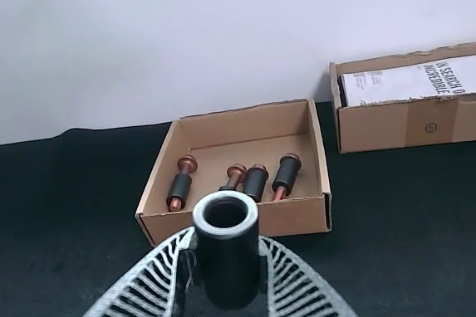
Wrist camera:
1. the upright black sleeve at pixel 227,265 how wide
0.8 inches
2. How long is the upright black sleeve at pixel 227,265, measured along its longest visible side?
1.6 inches
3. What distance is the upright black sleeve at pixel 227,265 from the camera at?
4.6 inches
